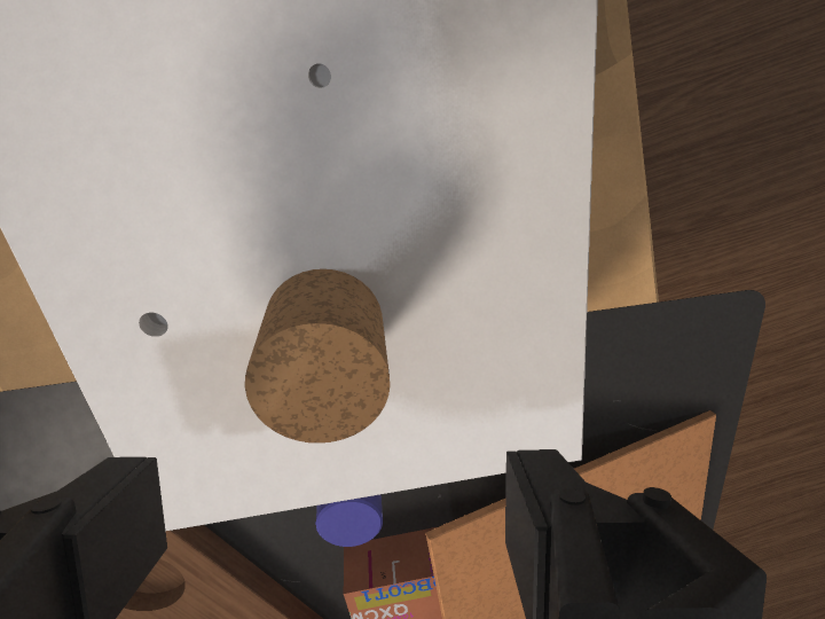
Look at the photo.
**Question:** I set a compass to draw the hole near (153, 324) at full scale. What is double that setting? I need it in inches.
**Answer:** 0.3

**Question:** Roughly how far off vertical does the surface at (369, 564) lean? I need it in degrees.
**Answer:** 0

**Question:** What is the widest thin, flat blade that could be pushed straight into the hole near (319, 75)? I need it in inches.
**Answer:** 0.2

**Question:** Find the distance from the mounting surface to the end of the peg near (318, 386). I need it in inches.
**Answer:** 1.3

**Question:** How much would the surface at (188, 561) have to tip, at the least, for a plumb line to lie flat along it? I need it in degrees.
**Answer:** 90

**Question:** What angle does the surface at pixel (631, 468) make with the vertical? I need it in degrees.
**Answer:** 75

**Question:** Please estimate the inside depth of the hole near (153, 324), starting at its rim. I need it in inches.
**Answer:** 0.3

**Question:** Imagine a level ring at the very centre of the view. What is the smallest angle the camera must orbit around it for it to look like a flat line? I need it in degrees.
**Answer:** 63

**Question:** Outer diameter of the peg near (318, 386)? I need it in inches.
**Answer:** 1.3

